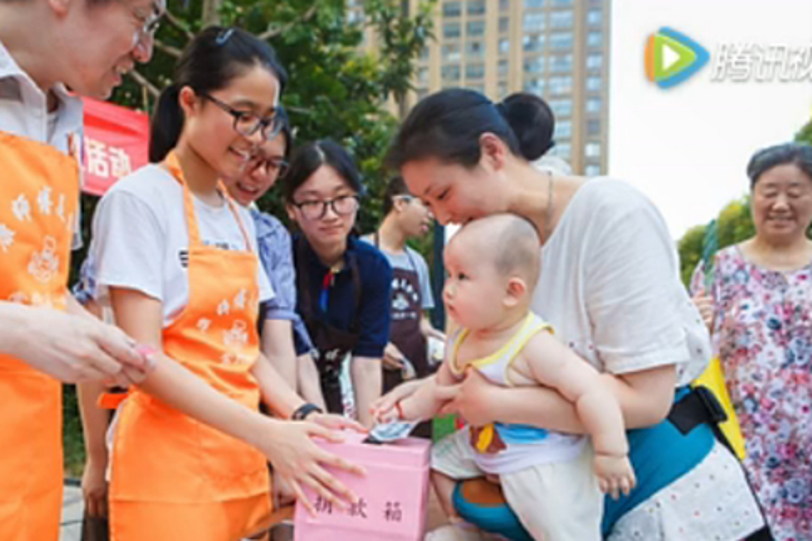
Can you tell me which is farther away, the black framed glasses located at <250, 119> or the pink donation box?
a: the black framed glasses
b: the pink donation box
a: the black framed glasses
Give the true size of the black framed glasses located at <250, 119> along its longest axis.
a: 0.03 m
b: 0.14 m
c: 0.08 m
d: 0.04 m
b: 0.14 m
What is the Euclidean distance between the pink donation box located at <374, 503> and the young woman wearing glasses located at <198, 325>?
a: 0.39 m
b: 0.11 m
c: 0.21 m
a: 0.39 m
